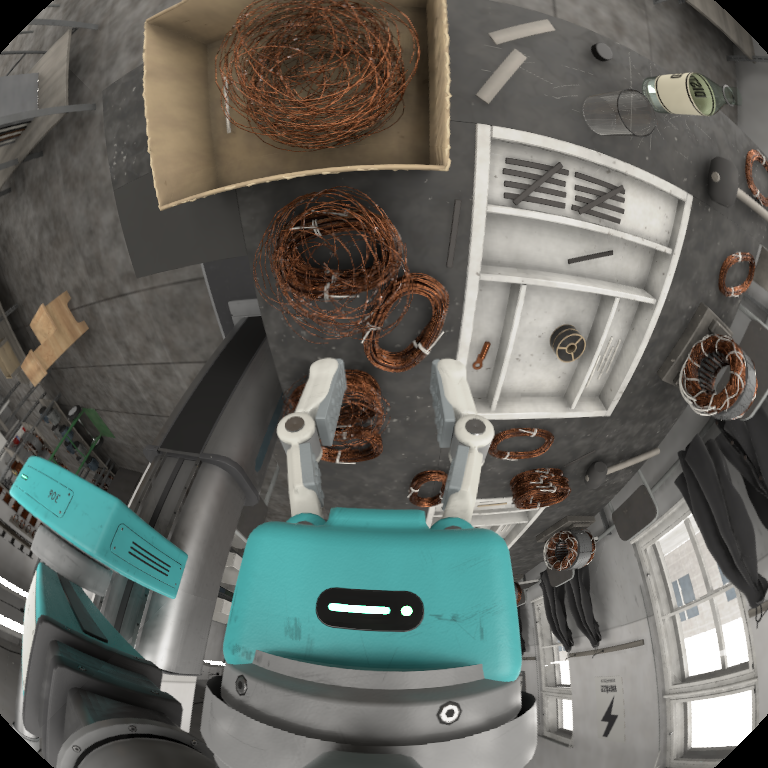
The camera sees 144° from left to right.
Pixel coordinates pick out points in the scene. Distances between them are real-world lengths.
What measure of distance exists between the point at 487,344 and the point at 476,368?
0.071m

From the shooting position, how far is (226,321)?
3.536 feet

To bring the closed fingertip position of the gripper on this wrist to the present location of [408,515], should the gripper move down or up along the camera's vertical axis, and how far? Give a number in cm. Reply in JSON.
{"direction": "down", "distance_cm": 2.7}

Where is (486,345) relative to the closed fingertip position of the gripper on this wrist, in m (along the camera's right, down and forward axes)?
(0.205, -0.079, 0.469)

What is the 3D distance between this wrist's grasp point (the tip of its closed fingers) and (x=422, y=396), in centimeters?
51.5

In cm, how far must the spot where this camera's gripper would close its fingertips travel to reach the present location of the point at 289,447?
4.5

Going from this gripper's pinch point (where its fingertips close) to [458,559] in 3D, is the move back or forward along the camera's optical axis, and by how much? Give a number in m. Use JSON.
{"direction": "back", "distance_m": 0.070}

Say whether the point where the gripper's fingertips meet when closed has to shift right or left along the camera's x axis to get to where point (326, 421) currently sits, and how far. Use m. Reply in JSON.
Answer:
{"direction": "left", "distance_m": 0.020}

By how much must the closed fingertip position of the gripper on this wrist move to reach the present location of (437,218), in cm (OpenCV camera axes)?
(7.7, -24.5, 27.9)

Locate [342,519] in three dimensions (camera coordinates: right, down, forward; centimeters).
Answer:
(-0.9, 3.0, 6.2)

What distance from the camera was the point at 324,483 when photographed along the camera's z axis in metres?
0.876

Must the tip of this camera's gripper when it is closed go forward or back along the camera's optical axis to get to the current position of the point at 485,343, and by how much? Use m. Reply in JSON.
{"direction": "forward", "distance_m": 0.469}

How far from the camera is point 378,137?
320mm

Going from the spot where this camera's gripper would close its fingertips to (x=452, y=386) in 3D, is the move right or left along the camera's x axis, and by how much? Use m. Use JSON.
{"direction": "right", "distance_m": 0.023}

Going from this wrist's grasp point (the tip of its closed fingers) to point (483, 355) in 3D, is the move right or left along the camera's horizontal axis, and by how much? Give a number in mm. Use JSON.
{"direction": "right", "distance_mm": 203}

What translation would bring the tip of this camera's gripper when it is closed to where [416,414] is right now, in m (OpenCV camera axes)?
(0.070, 0.065, 0.544)

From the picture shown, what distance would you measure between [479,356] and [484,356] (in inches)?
0.44

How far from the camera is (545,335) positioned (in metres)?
0.578

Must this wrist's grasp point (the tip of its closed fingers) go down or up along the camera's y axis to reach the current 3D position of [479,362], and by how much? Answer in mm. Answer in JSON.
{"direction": "up", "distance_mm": 48}
